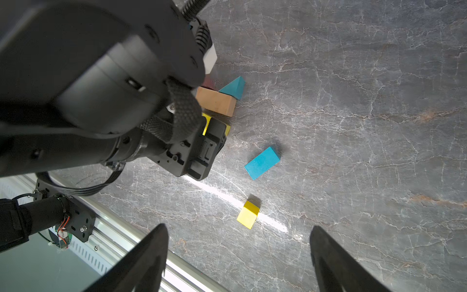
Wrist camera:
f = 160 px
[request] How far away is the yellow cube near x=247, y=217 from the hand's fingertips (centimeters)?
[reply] approx 17.1 cm
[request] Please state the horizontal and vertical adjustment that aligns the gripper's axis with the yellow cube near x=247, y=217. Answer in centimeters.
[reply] 1.5 cm right and 12.4 cm down
